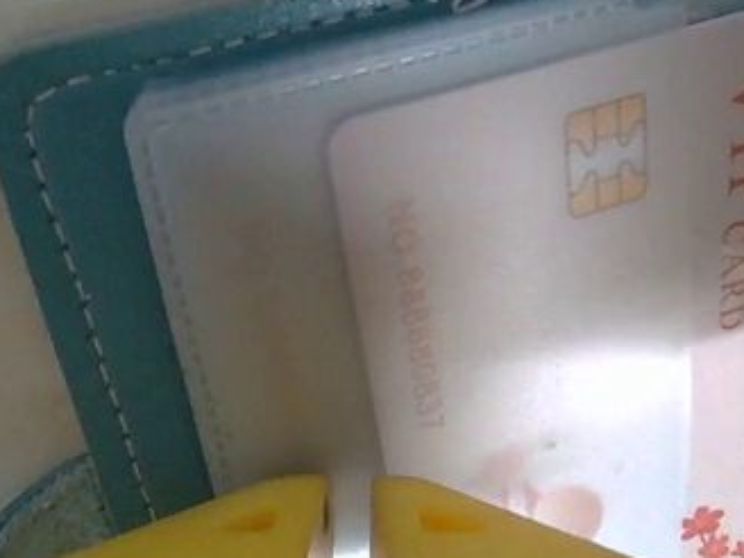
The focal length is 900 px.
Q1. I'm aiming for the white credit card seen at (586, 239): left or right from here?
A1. Right

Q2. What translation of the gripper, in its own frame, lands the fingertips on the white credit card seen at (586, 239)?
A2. Right by 0.024 m; up by 0.028 m; forward by 0.010 m

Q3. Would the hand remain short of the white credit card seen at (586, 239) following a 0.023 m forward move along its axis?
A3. No

